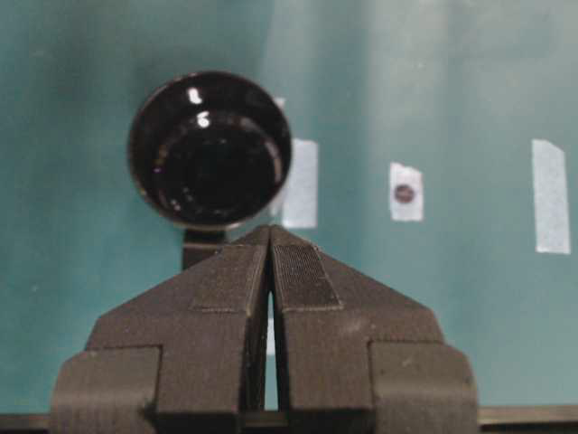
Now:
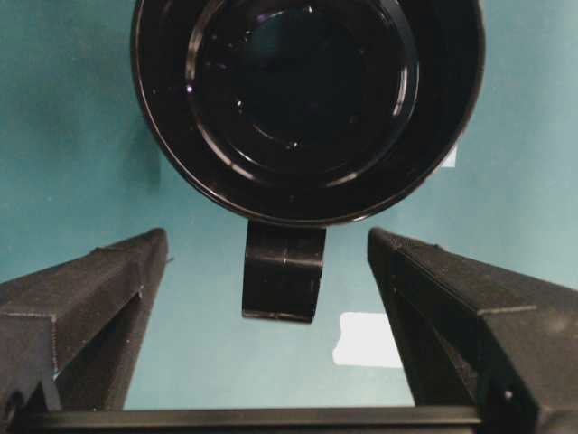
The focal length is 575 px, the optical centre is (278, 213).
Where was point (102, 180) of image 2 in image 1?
[104, 242]
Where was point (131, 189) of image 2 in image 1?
[121, 247]
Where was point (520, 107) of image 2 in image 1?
[350, 191]
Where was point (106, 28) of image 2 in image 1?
[111, 156]
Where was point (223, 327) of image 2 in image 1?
hidden
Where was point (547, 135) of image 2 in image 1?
[367, 206]
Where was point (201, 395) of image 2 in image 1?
hidden
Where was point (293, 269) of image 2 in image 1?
[206, 251]
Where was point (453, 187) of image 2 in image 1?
[315, 239]
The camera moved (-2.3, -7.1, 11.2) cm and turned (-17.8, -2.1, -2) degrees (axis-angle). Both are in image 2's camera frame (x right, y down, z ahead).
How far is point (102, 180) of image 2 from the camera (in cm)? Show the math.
In image 1: (104, 242)
Lens distortion: small
With the camera's turn undone = (104, 242) rotated by (17.8, 2.1, 2) degrees = (124, 55)
Disparity in y = 55 − 180 = -125 px
Pixels from centre = 55 − 213 = -158 px
Depth = (focal length × move down − pixels from centre × move ahead) ÷ disparity = (575 × (-7.1) − (-158) × 11.2) ÷ (-125) = (-4082.5 − (-1769.6)) ÷ (-125) = -2312.9 ÷ (-125) = 18.5 cm
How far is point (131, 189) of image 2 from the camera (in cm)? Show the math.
In image 1: (121, 247)
Lens distortion: small
With the camera's turn undone = (121, 247) rotated by (17.8, 2.1, 2) degrees = (141, 60)
Disparity in y = 60 − 189 = -129 px
Pixels from centre = 60 − 213 = -153 px
Depth = (focal length × move down − pixels from centre × move ahead) ÷ disparity = (575 × (-7.1) − (-153) × 11.2) ÷ (-129) = (-4082.5 − (-1713.6)) ÷ (-129) = -2368.9 ÷ (-129) = 18.4 cm
